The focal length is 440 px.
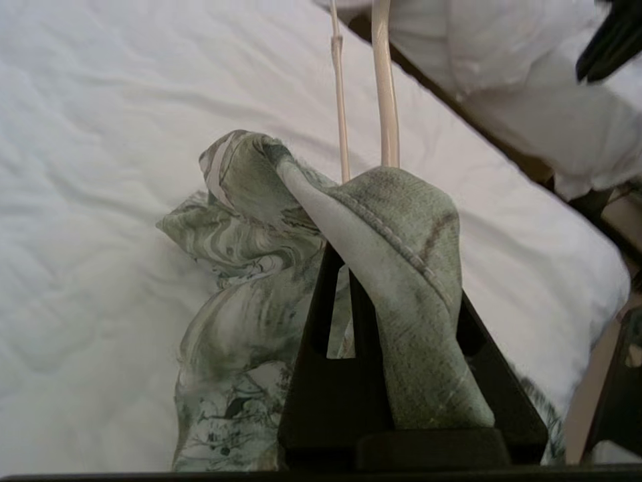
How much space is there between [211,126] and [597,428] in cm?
54.2

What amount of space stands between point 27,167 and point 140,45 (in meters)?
0.212

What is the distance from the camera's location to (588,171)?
1.069 metres

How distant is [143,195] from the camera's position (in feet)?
1.489

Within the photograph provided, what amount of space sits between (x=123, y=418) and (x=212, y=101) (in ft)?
1.174

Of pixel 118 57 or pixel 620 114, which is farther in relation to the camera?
pixel 620 114

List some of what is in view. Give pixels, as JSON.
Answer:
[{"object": "hanger", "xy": [383, 86]}]

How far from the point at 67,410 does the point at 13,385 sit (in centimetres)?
4.7

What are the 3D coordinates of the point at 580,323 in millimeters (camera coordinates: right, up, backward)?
(319, -101, -518)

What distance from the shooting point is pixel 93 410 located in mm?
341

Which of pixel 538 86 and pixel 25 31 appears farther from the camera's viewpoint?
pixel 538 86

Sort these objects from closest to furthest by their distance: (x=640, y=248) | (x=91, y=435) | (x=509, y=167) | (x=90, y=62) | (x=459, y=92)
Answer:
1. (x=91, y=435)
2. (x=90, y=62)
3. (x=509, y=167)
4. (x=459, y=92)
5. (x=640, y=248)

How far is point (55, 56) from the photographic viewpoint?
1.685 feet

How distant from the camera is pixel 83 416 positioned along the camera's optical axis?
33.8cm

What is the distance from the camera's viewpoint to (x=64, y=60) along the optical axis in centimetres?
51.3

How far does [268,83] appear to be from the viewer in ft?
1.842

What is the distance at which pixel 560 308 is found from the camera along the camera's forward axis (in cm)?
51.2

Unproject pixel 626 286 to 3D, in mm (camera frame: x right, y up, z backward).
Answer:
(439, -65, -605)
